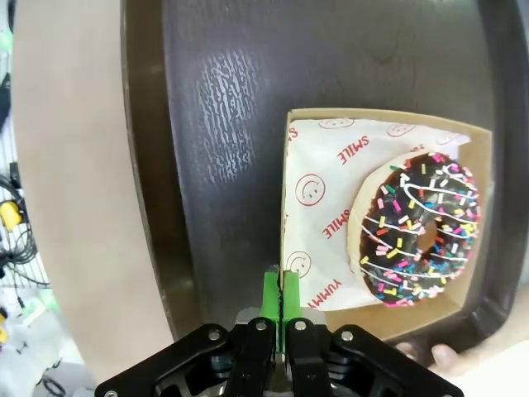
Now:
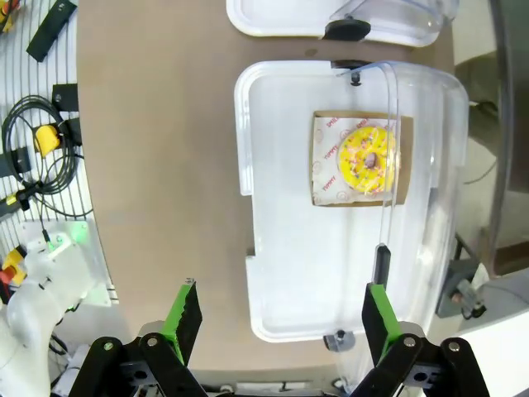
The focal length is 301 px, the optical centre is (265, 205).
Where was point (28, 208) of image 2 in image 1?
[4, 275]
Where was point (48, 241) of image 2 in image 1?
[23, 308]
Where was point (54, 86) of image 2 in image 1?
[11, 164]
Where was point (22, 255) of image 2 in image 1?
[4, 317]
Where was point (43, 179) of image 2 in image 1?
[13, 250]
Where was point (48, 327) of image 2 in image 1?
[28, 388]
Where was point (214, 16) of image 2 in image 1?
[126, 102]
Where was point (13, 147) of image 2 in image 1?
out of view
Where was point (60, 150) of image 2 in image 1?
[24, 225]
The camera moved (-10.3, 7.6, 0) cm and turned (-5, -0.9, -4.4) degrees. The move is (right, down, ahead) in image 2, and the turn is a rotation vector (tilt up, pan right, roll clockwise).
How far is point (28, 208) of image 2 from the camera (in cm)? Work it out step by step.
In image 1: (4, 275)
Lens distortion: too large to triangulate
Depth by eye ≈ 56.0 cm
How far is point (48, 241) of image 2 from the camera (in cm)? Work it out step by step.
In image 1: (23, 308)
Lens distortion: too large to triangulate
Depth by eye ≈ 56.0 cm
